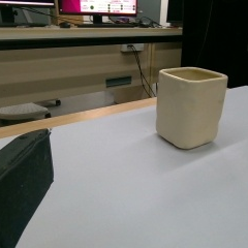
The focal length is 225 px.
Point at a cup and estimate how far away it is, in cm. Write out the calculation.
Position in the image: (191, 107)
Opposite edges: (156, 108), (222, 108)
Apparent span = 222 − 156 = 66 px
True span ≈ 9.7 cm
Distance = focal length × true span / apparent span = 225 × 9.7 / 66 = 33.1 cm
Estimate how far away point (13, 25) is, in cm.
140.6
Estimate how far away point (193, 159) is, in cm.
31.7
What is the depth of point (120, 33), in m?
1.32
